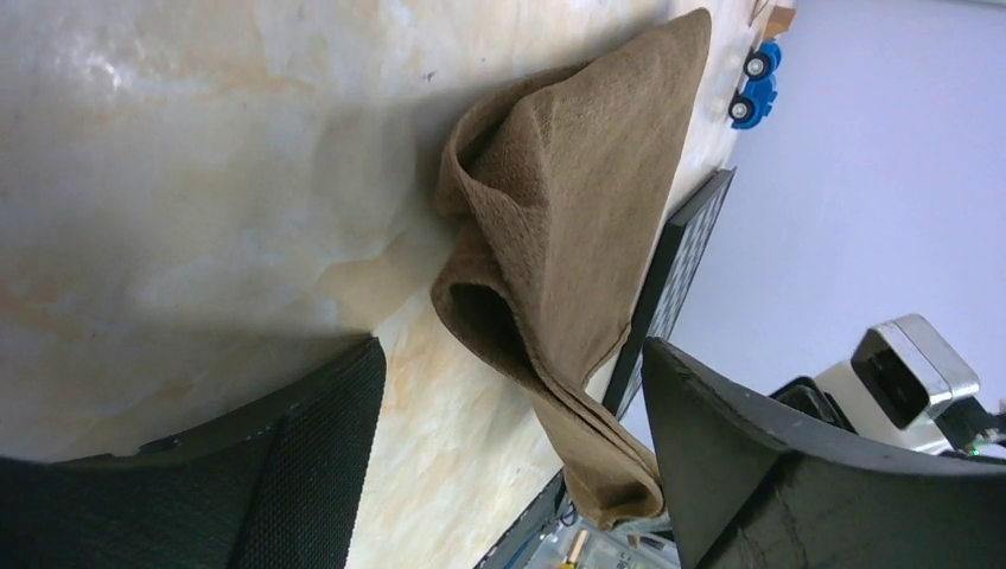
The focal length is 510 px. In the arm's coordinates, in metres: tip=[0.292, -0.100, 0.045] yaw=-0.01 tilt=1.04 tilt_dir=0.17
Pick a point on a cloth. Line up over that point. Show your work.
Cloth: pixel (560, 157)
Going straight down, the gripper lands at: (511, 351)
Offset right in the picture ≈ 0.055 m
Offset up in the picture ≈ 0.034 m
Picture right, in the arm's axes = (cos(yaw), sin(yaw)) = (cos(-0.01), sin(-0.01)) = (1.000, -0.010)
Picture up, in the arm's axes = (-sin(yaw), cos(yaw)) = (0.010, 1.000)
Move = offset right × picture right + offset up × picture up = 0.055 × (1.000, -0.010) + 0.034 × (0.010, 1.000) = (0.055, 0.033) m
Goal = tip + move = (0.292, -0.100) + (0.055, 0.033) = (0.347, -0.067) m
Distance to move = √(0.055² + 0.033²) = 0.064 m
Already lined up (within 0.02 m)? 0.064 ≥ 0.02, so no
